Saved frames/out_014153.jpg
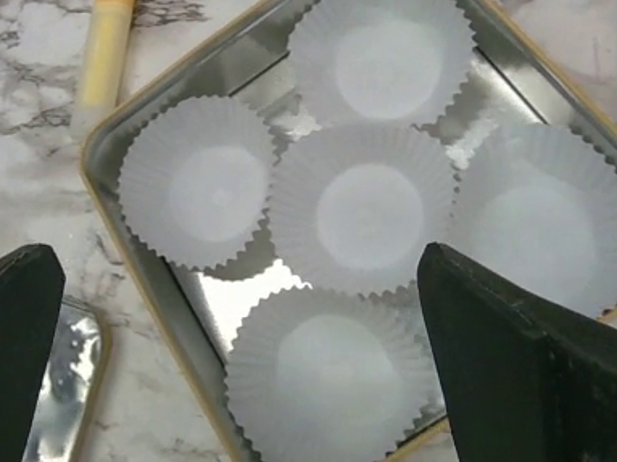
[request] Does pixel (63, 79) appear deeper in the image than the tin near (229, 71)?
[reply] yes
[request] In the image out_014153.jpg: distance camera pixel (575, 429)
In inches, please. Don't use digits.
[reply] three inches
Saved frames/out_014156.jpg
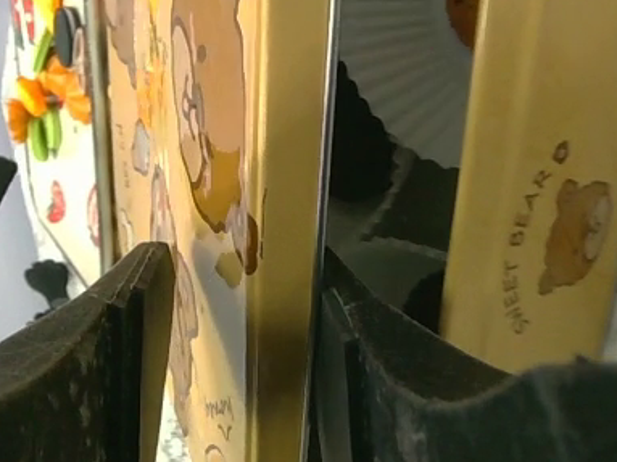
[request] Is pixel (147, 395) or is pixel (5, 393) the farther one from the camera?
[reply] pixel (147, 395)
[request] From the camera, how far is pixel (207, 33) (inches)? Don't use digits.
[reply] five inches
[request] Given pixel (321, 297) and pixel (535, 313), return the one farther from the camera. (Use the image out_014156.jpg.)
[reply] pixel (535, 313)
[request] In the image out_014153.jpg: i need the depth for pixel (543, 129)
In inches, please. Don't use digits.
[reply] ten inches
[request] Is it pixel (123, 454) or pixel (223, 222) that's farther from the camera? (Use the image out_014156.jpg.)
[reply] pixel (223, 222)
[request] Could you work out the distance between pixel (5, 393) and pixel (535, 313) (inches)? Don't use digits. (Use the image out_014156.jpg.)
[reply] four inches
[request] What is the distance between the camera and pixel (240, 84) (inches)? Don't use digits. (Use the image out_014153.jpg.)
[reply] twelve inches
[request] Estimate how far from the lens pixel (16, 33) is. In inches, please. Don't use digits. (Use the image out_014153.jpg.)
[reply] fourteen inches
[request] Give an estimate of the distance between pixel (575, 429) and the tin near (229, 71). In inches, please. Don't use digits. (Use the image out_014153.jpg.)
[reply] ten inches
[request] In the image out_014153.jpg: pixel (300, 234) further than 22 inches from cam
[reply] no
